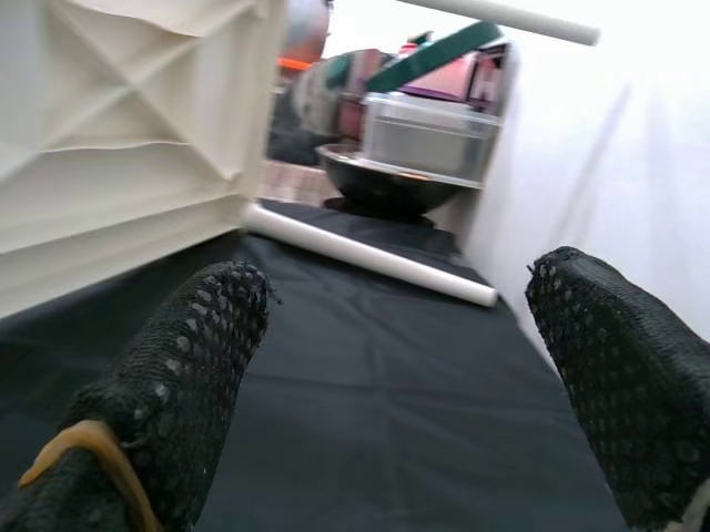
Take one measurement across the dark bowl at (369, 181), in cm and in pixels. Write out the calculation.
Physical size ≈ 27.7 cm
Opposite edges: (321, 163), (435, 206)
Size in the image = sqrt((435 - 321)^2 + (206 - 163)^2) = 122 px
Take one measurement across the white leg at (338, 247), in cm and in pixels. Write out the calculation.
Physical size ≈ 36.1 cm
Opposite edges: (244, 213), (494, 304)
Size in the image = sqrt((494 - 244)^2 + (304 - 213)^2) = 266 px
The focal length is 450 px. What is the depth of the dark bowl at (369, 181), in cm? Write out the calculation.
Depth = focal length * physical size / size in the image = 450 * 27.7 / 122 = 102.2 cm
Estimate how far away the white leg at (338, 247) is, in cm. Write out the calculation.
Depth = focal length * physical size / size in the image = 450 * 36.1 / 266 = 61.1 cm
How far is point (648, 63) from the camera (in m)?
0.477
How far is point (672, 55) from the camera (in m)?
0.445
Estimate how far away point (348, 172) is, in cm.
95.8
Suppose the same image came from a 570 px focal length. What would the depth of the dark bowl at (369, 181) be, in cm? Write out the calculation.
Depth = focal length * physical size / size in the image = 570 * 27.7 / 122 = 129.4 cm
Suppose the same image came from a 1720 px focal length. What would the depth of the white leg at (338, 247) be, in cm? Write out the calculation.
Depth = focal length * physical size / size in the image = 1720 * 36.1 / 266 = 233.4 cm
